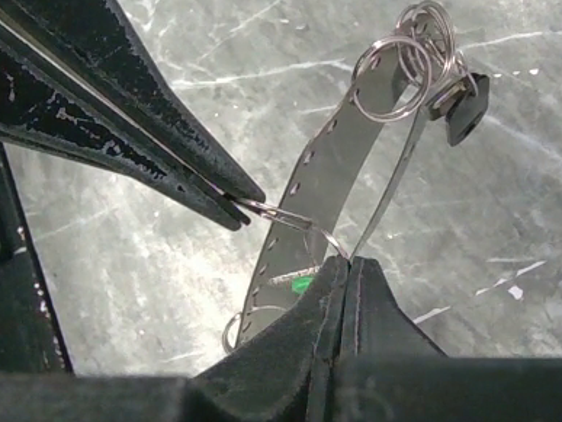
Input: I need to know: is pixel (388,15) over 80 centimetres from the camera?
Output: nope
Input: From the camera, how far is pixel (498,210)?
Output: 34.2 centimetres
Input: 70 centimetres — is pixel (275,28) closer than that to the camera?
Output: yep
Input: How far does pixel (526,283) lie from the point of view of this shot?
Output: 33.1 centimetres
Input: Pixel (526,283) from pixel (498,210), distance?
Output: 4.3 centimetres
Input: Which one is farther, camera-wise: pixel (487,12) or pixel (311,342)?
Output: pixel (487,12)
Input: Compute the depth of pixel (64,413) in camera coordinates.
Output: 3.5 centimetres
